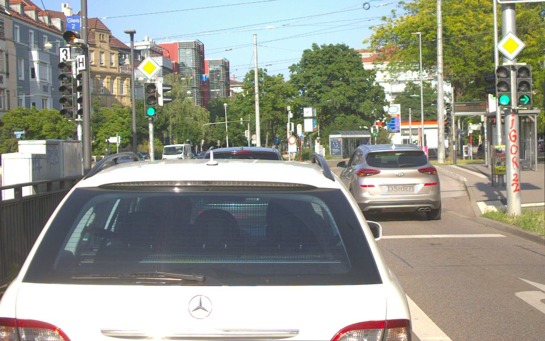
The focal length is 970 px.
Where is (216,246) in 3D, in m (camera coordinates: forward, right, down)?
(3.70, -0.21, 0.30)

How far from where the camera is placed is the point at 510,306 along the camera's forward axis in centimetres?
963

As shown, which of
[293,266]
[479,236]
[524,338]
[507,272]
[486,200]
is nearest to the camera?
[293,266]

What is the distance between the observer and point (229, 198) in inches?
154

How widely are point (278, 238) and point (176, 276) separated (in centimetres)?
40

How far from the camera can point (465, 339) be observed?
808cm

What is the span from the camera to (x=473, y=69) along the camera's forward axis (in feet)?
238

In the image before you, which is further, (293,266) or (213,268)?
(293,266)

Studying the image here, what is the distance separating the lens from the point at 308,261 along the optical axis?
12.2 ft

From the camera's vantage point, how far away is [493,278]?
11.5 m

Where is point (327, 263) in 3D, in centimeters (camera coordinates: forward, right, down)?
(358, 21, 35)

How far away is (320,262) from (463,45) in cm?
6519

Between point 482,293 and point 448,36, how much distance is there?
189ft

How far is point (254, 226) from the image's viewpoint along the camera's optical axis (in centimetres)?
370

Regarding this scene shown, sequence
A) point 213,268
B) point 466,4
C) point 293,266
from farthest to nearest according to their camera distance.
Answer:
point 466,4
point 293,266
point 213,268

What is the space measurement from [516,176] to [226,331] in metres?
32.8

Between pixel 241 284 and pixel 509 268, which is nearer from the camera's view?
pixel 241 284

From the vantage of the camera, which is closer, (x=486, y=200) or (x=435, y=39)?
(x=486, y=200)

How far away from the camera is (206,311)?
11.4 ft

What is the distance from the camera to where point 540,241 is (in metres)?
15.6

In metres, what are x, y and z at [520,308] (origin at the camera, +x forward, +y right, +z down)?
(9.53, 2.45, 1.37)

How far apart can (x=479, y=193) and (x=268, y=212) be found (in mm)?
23747

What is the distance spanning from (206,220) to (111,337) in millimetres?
614
